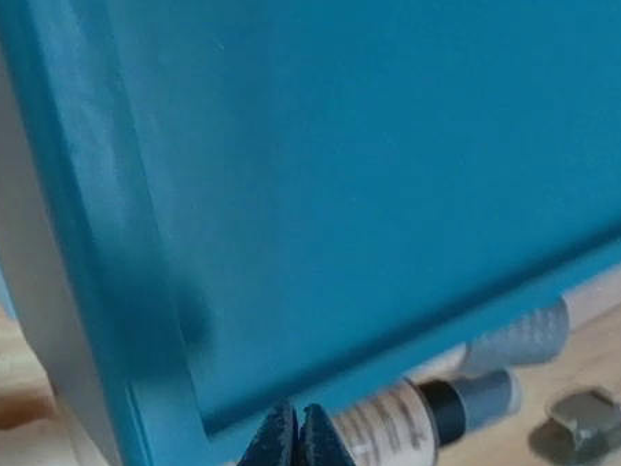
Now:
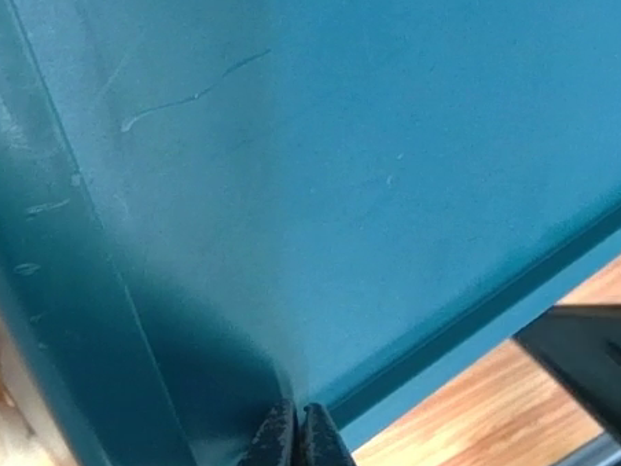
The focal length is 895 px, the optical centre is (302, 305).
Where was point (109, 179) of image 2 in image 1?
[168, 187]
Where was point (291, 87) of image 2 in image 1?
[311, 132]
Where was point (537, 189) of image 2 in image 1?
[522, 241]
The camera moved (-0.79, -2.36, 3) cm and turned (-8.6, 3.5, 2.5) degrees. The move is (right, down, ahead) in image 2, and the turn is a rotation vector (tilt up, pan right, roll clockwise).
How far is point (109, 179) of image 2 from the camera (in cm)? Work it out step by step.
In image 1: (168, 187)
Lens distortion: small
Without the rotation = (168, 187) rotated by (8.6, -3.5, -2.5) degrees = (98, 52)
Shift in y = 52 - 179 = -127 px
Pixels from centre = 52 - 305 = -253 px
Depth = (focal length × move down - pixels from centre × move ahead) / shift = (895 × (-2.36) - (-253) × 3) / (-127) = (-2112.2 - (-759)) / (-127) = -1353.2 / (-127) = 10.7 cm
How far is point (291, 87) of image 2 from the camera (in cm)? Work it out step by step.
In image 1: (311, 132)
Lens distortion: small
Without the rotation = (311, 132) rotated by (8.6, -3.5, -2.5) degrees = (245, -12)
Shift in y = -12 - 87 = -99 px
Pixels from centre = -12 - 305 = -317 px
Depth = (focal length × move down - pixels from centre × move ahead) / shift = (895 × (-2.36) - (-317) × 3) / (-99) = (-2112.2 - (-951)) / (-99) = -1161.2 / (-99) = 11.7 cm
